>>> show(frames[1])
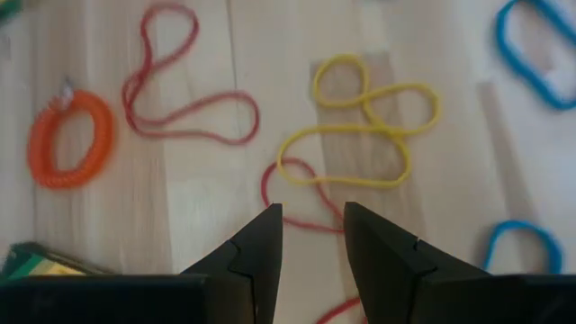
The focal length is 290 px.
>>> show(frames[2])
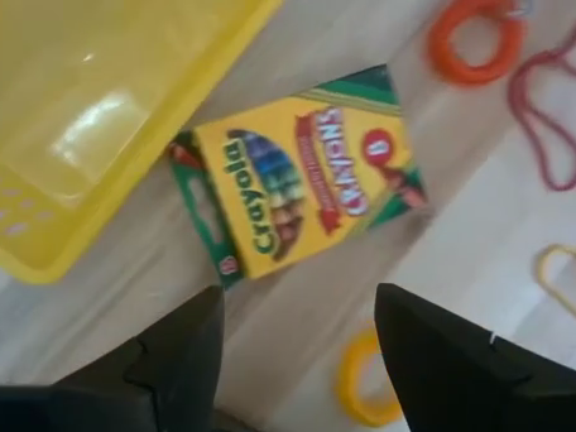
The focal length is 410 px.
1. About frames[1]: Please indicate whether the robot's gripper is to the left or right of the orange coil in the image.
right
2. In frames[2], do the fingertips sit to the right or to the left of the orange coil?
left
